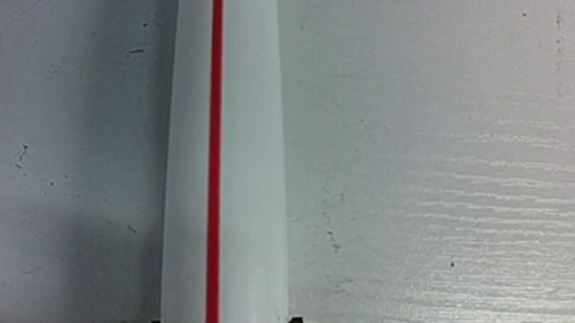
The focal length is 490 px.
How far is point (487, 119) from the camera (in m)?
0.114
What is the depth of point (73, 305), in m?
0.110
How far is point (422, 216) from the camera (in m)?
0.107
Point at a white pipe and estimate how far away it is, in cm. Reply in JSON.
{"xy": [225, 226], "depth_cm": 8.8}
